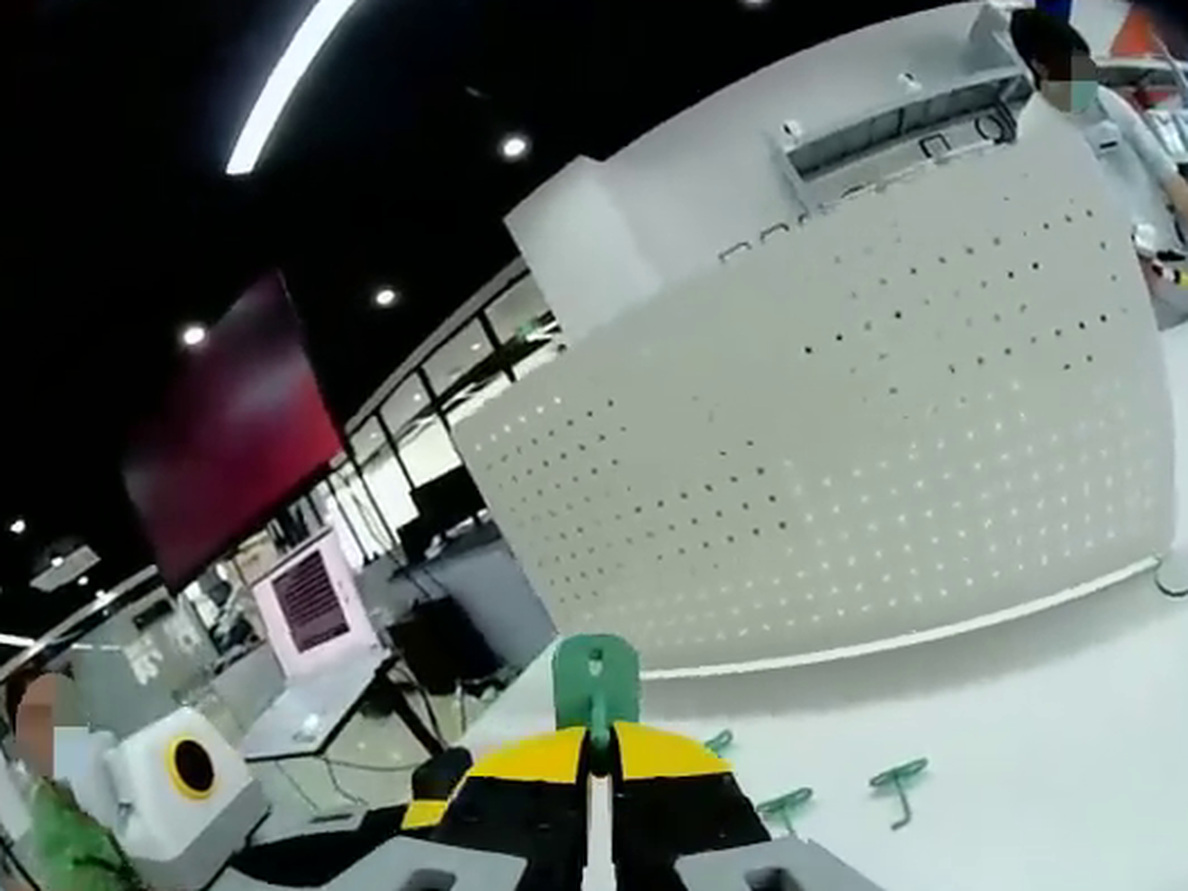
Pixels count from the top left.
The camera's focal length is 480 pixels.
* **the plate at (865, 433)/the green hook at (597, 680) closer to camera:** the green hook
* **the green hook at (597, 680) breadth:** 2.5cm
* **the plate at (865, 433) ↔ the green hook at (597, 680) distance:** 30.3cm
